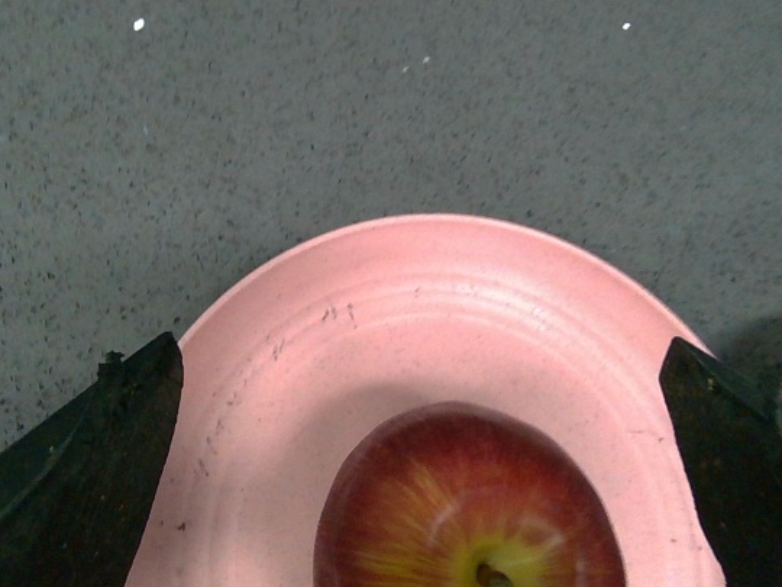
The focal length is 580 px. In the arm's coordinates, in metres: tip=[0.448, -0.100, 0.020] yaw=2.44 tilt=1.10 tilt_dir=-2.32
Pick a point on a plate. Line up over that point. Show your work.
Plate: pixel (380, 319)
Spot straight below the gripper: (380, 436)
Gap right in the picture ≈ 0.008 m
Gap up in the picture ≈ 0.059 m
Picture right, in the arm's axes = (cos(yaw), sin(yaw)) = (cos(2.44), sin(2.44)) = (-0.764, 0.645)
Picture up, in the arm's axes = (-sin(yaw), cos(yaw)) = (-0.645, -0.764)
Move = gap right × picture right + gap up × picture up = 0.008 × (-0.764, 0.645) + 0.059 × (-0.645, -0.764) = (-0.044, -0.040) m
Goal = tip + move = (0.448, -0.100) + (-0.044, -0.040) = (0.404, -0.140) m
Length of the move = √((-0.044)² + (-0.040)²) = 0.059 m
Lined up to begin with (within 0.02 m)? 0.059 ≥ 0.02, so no
